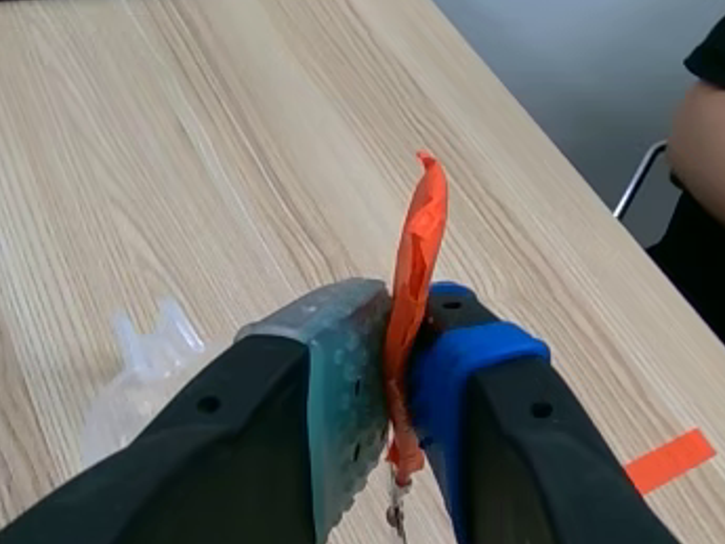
I'd like the distance from the camera to pixel <3, 215>. (in centimeters)
Answer: 51.7 cm
Looking at this photo, what's the depth of pixel <398, 328> in centimeters?
Answer: 11.9 cm
How far apart, point to point, are pixel <146, 97> and pixel <3, 215> in centimeters?
Answer: 13.6 cm
